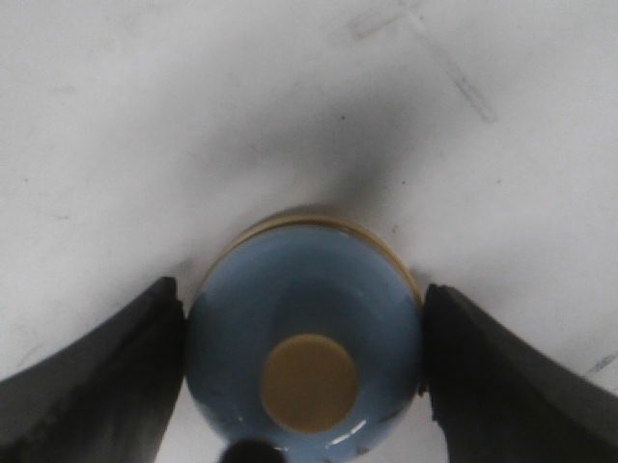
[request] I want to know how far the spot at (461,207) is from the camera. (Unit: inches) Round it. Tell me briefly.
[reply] Roughly 5 inches from the viewpoint.
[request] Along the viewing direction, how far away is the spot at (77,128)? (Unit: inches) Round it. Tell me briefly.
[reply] 5 inches.
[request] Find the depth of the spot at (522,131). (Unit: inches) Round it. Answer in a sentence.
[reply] I'd say 5 inches.
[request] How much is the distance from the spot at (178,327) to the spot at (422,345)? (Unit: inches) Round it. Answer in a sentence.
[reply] That's roughly 2 inches.
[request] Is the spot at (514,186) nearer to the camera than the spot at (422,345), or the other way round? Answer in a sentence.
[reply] It's the spot at (422,345).
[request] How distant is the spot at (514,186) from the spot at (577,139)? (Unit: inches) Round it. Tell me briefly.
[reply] Just about 1 inch.
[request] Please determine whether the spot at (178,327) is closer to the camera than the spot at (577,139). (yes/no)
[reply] Yes.
